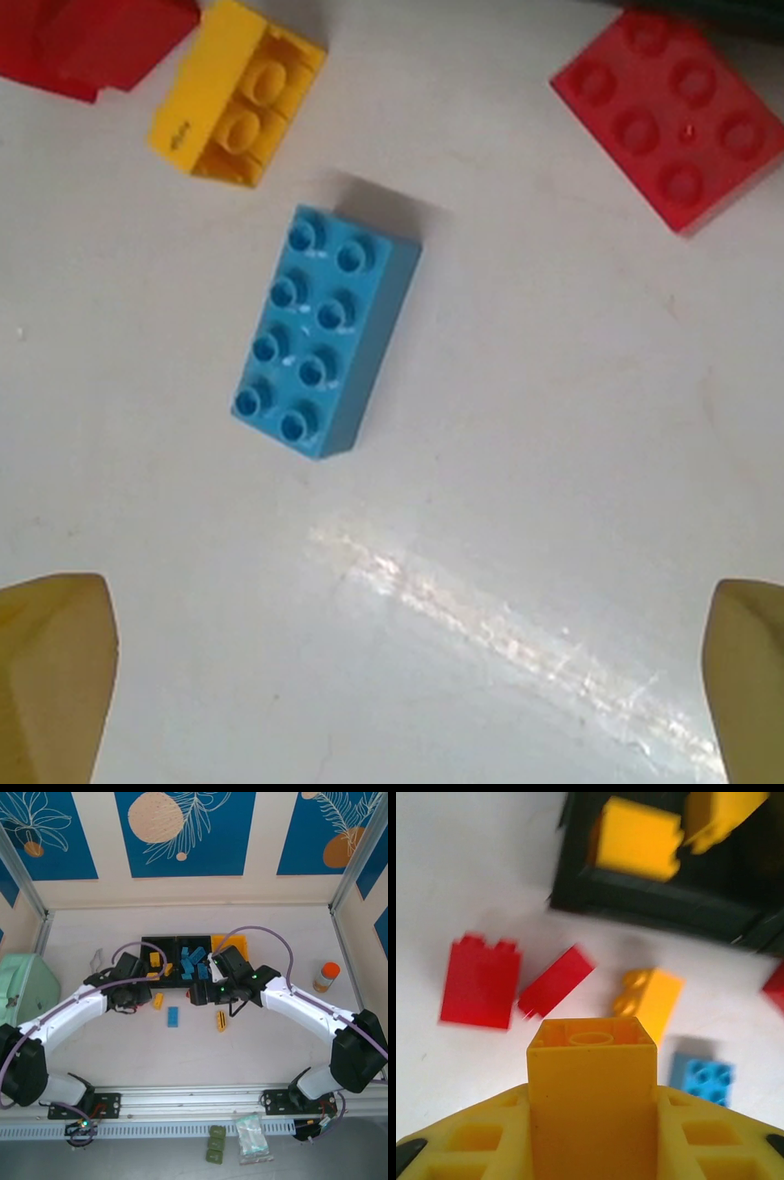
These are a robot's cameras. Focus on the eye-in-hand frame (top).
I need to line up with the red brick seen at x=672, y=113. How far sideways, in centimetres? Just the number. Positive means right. 5.8
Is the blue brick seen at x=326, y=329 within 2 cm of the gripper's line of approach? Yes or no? No
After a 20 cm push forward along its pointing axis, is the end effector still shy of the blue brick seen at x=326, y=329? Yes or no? No
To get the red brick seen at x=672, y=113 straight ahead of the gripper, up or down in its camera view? up
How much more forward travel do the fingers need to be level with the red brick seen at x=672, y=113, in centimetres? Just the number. 12.3
